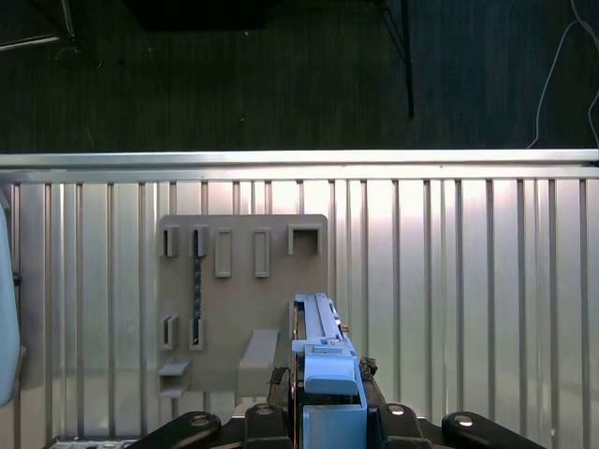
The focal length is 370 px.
1. As seen in the photo, which lies farther from the camera: the grey fixture plate at [243, 299] or the disk at [322, 369]?
the grey fixture plate
2. distance camera the surface at [300, 225]
Answer in cm.
43.2 cm
3. Is the surface at [451, 16] farther from the camera than the surface at [491, 185], or is it the other way around?
the surface at [451, 16]
